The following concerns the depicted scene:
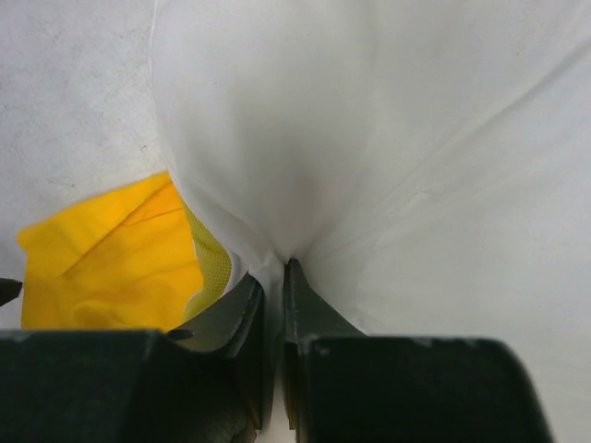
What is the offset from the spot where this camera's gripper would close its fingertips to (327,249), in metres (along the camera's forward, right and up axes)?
(0.062, 0.025, 0.003)

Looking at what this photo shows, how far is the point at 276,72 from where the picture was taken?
202 mm

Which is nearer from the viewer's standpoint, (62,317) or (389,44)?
(389,44)

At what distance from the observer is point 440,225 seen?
210 mm

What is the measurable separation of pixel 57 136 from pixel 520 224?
1.011 ft

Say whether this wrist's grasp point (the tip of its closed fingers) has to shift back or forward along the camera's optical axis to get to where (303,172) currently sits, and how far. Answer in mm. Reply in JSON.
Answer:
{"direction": "forward", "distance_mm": 54}

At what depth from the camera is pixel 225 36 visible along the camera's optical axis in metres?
0.20

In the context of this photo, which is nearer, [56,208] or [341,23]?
[341,23]

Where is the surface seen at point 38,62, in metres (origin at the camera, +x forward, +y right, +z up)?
(0.249, -0.177, 0.113)

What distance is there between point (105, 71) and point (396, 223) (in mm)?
213

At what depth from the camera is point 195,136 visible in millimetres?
207

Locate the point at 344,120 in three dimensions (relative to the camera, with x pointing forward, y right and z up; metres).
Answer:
(0.205, 0.029, 0.060)

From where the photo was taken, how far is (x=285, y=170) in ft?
0.66

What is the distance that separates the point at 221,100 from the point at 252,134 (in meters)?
0.03

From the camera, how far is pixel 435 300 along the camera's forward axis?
0.22 meters

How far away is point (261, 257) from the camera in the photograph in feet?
0.48

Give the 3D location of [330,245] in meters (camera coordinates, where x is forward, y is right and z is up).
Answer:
(0.211, 0.021, -0.012)

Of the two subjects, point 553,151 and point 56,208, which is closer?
point 553,151

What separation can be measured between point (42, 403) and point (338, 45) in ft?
0.68

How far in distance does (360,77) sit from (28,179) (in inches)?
9.94

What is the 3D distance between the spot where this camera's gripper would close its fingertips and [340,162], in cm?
8.5

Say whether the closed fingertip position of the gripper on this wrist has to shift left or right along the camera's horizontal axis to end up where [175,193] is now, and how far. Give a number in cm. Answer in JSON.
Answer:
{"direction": "left", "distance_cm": 7.4}

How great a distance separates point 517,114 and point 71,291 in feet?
1.03

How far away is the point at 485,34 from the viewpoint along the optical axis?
7.34 inches

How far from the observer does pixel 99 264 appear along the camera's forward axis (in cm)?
26.2
